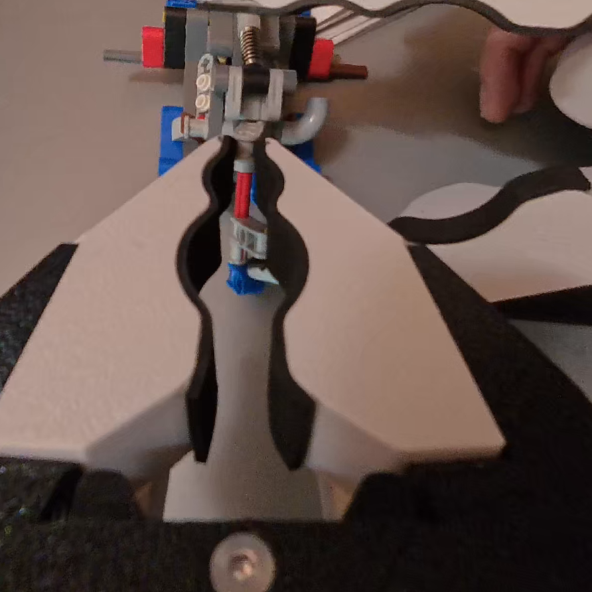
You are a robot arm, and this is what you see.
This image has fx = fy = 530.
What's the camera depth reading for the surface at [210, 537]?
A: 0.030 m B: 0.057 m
B
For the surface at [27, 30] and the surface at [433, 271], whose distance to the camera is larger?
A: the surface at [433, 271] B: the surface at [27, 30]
B
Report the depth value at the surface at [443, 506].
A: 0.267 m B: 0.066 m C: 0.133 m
B
